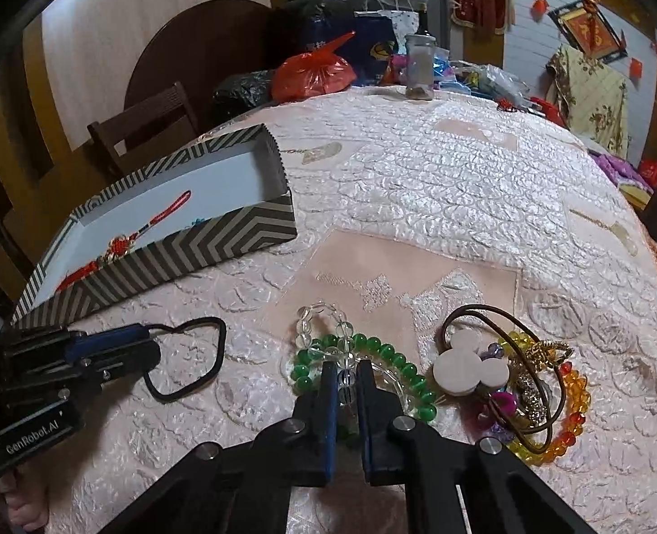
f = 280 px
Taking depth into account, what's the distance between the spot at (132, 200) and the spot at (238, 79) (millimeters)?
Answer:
Around 713 mm.
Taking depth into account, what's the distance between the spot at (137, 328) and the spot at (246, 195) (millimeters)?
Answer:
Around 163 mm.
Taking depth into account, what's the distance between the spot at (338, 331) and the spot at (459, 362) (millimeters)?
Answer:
Around 63 mm.
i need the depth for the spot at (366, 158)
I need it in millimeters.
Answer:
297 mm from the camera.
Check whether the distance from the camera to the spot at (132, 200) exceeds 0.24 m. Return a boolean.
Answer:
True
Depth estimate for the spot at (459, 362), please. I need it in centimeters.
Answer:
The camera is 11.2 cm from the spot at (459, 362).
